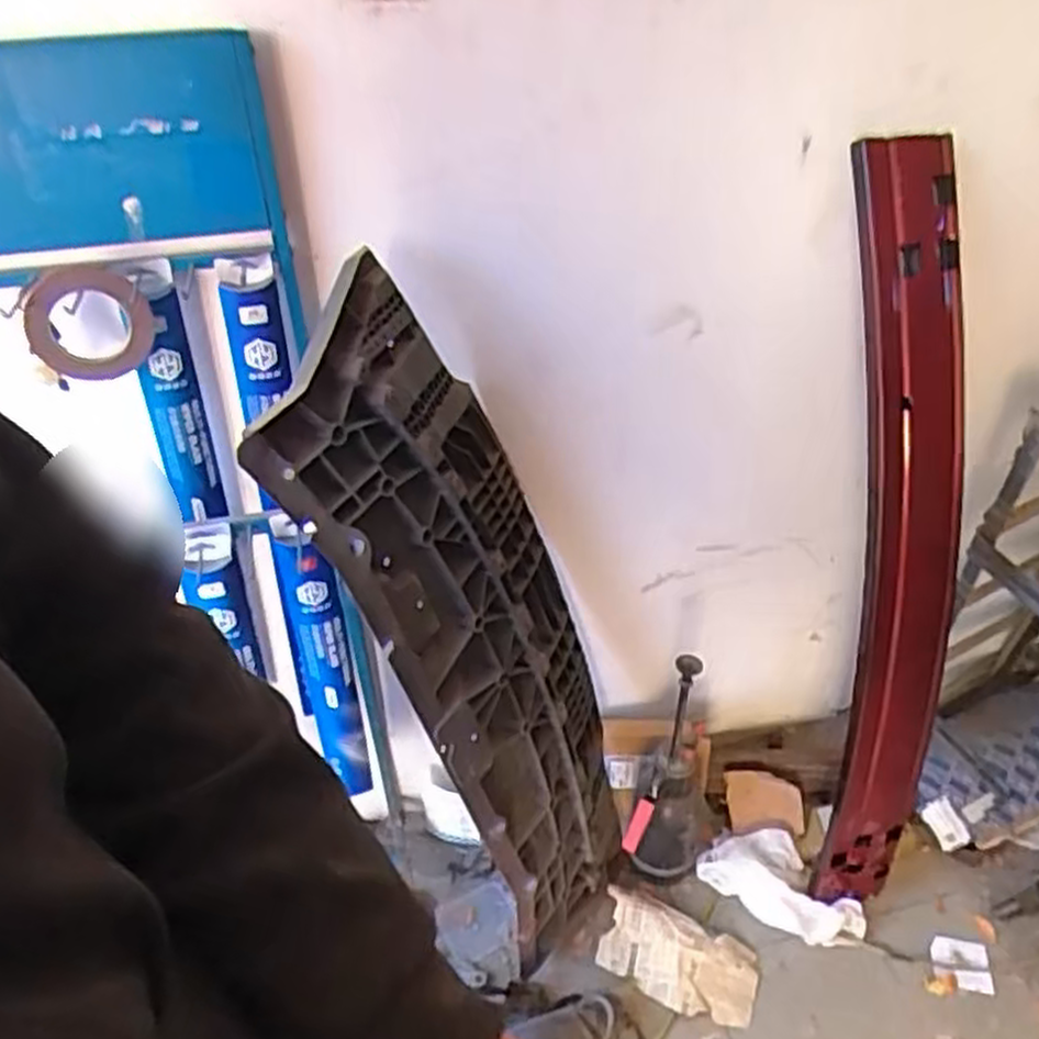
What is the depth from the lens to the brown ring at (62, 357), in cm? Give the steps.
Opposite edges: (22, 322), (154, 322)
Actual size parallel to the image plane ≈ 14.0 cm
Size in the image = 154 - 22 = 132 px
Focal length ≈ 880 px
Depth = focal length × actual size / size in the image = 880 × 14.0 / 132 = 93.3 cm
